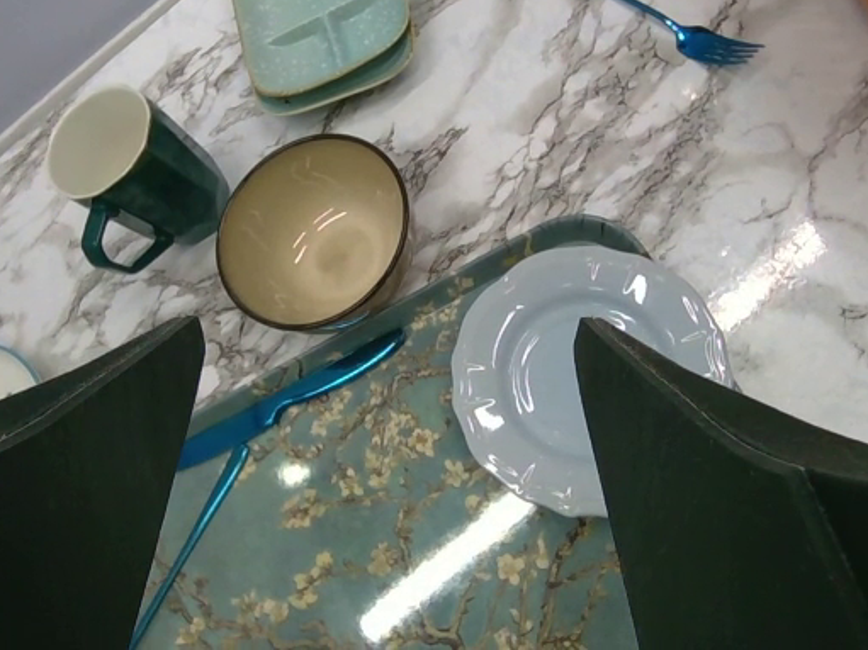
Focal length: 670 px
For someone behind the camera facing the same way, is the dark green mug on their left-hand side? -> Yes
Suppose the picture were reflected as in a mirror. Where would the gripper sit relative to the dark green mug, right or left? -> Left
